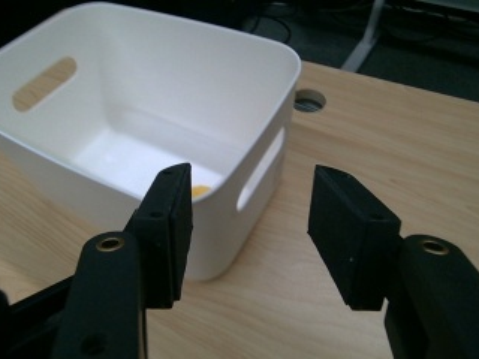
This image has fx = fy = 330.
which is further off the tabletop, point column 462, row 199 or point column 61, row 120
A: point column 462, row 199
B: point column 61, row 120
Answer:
B
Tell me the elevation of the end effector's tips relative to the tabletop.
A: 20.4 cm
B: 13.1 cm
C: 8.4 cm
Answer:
A
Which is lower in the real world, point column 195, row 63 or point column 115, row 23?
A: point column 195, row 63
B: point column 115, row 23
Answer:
A
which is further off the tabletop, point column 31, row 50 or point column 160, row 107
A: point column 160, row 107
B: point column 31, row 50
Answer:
B
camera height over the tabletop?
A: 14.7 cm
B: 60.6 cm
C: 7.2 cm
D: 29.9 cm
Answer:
D
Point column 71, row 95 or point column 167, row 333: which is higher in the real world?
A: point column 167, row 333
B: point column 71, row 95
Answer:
B
